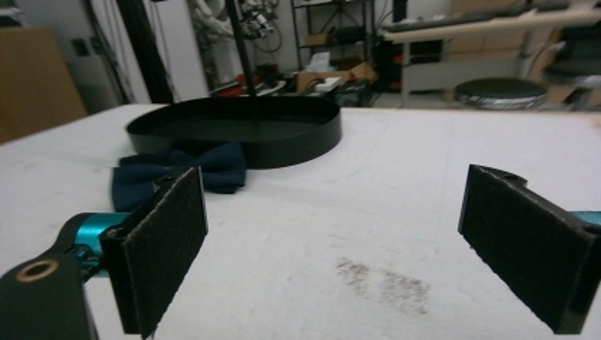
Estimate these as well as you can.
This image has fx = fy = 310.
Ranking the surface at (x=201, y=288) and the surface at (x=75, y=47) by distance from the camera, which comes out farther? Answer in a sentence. In this photo, of the surface at (x=201, y=288) and the surface at (x=75, y=47), the more distant one is the surface at (x=75, y=47).
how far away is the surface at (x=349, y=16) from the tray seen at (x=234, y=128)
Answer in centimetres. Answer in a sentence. The real-world distance between the tray seen at (x=234, y=128) and the surface at (x=349, y=16) is approximately 308.9 centimeters.
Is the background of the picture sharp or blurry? The background looks somewhat soft and blurry.
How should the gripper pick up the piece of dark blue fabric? Pinch it gently around its narrow middle and lift it straight up.
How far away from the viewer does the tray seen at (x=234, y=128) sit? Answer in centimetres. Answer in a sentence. The picture puts the tray seen at (x=234, y=128) at a depth of 43.2 centimeters.
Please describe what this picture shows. Two dark gripper pads frame a white tabletop with a dark blue bow tie lying beside a round black tray, with shelves, a stool and other lab equipment in the background.
